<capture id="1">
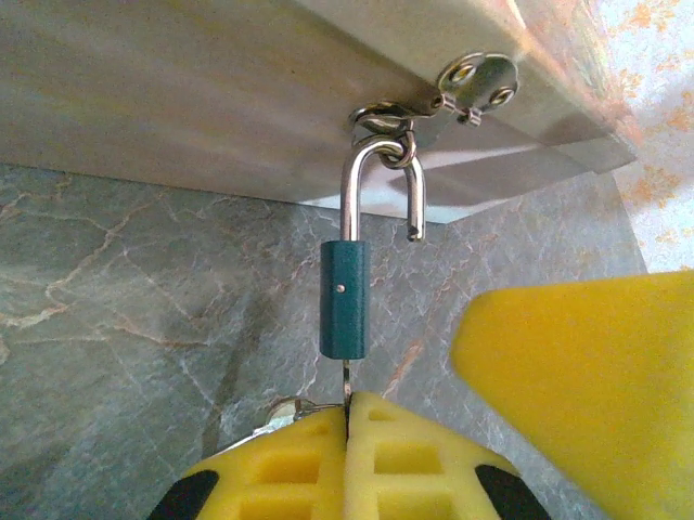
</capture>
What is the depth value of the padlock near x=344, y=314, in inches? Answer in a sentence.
The estimated depth of the padlock near x=344, y=314 from the camera is 3.4 inches.

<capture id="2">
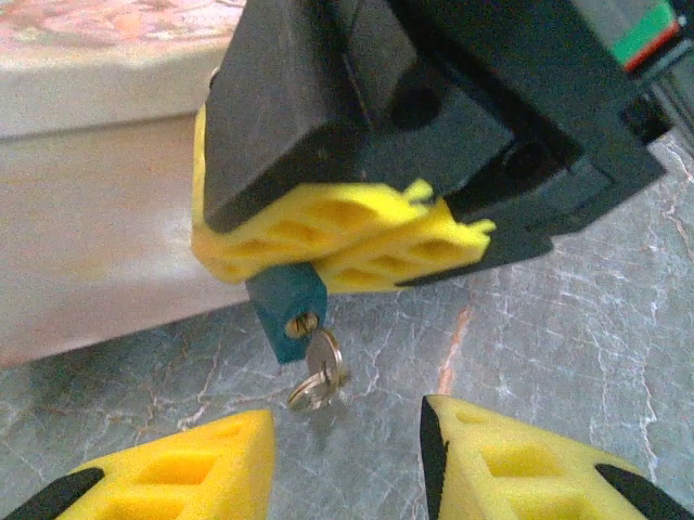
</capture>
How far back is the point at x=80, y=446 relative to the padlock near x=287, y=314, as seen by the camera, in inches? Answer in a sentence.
The depth offset of the point at x=80, y=446 relative to the padlock near x=287, y=314 is 2.8 inches.

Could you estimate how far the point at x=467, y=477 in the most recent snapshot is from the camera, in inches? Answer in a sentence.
The camera sees the point at x=467, y=477 in the most recent snapshot at a depth of 2.4 inches.

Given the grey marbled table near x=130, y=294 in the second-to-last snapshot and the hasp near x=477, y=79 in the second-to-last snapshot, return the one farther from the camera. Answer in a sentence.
Comparing the grey marbled table near x=130, y=294 in the second-to-last snapshot with the hasp near x=477, y=79 in the second-to-last snapshot, the object at greater depth is the grey marbled table.

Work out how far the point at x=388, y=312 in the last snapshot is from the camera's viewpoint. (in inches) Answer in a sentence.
The camera is separated from the point at x=388, y=312 in the last snapshot by 8.0 inches.

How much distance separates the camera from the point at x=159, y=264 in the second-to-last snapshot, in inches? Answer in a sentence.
The distance between the lens and the point at x=159, y=264 in the second-to-last snapshot is 4.2 inches.

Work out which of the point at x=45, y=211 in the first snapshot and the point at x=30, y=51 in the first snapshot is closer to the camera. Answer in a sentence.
Between the point at x=30, y=51 in the first snapshot and the point at x=45, y=211 in the first snapshot, the nearer to the camera turns out to be the point at x=30, y=51 in the first snapshot.

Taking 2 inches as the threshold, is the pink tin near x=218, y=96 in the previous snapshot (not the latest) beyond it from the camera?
yes

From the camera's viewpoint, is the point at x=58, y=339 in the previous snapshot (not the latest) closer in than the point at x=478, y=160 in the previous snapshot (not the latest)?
yes

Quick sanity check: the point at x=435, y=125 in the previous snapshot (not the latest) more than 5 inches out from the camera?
no

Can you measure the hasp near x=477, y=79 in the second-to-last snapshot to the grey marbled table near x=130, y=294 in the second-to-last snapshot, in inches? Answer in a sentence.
Between the hasp near x=477, y=79 in the second-to-last snapshot and the grey marbled table near x=130, y=294 in the second-to-last snapshot, the distance is 3.5 inches.

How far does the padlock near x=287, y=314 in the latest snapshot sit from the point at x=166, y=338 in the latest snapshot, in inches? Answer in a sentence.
The Euclidean distance from the point at x=166, y=338 in the latest snapshot to the padlock near x=287, y=314 in the latest snapshot measures 4.8 inches.

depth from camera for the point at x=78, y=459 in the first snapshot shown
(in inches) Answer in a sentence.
Seen from the camera, the point at x=78, y=459 in the first snapshot shown lies at a depth of 3.4 inches.

